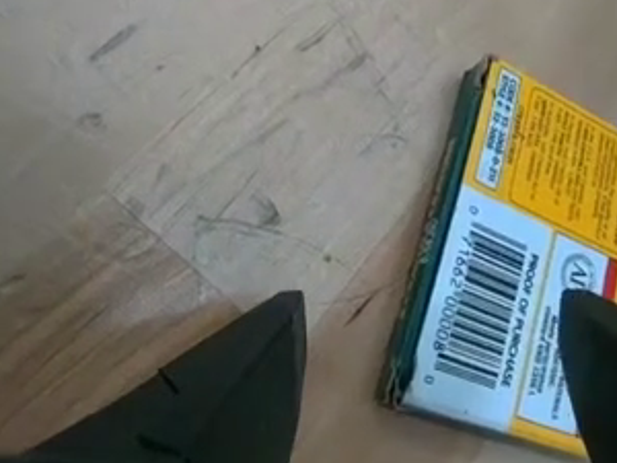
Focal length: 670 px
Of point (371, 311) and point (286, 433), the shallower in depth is point (286, 433).
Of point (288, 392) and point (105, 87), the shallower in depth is point (288, 392).
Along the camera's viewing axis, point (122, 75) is 11.4 centimetres out.
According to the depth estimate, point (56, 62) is 11.0 centimetres from the camera.
